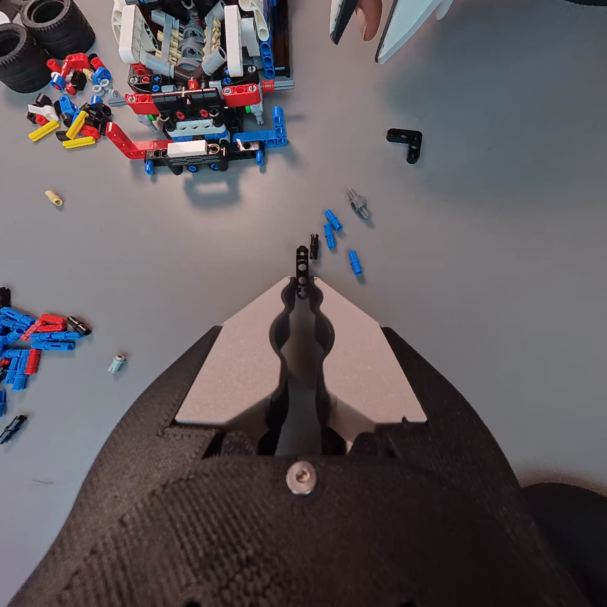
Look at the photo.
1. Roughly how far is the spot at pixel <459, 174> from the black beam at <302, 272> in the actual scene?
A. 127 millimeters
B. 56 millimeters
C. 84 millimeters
A. 127 millimeters
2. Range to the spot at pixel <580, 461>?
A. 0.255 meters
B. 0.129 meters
B. 0.129 meters
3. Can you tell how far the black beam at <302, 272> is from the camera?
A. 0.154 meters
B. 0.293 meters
A. 0.154 meters
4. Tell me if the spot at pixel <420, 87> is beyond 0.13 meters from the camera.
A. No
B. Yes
B. Yes
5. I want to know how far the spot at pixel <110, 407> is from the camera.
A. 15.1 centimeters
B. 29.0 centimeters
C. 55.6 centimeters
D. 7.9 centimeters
A. 15.1 centimeters
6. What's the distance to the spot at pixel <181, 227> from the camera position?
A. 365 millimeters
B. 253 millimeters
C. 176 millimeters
C. 176 millimeters
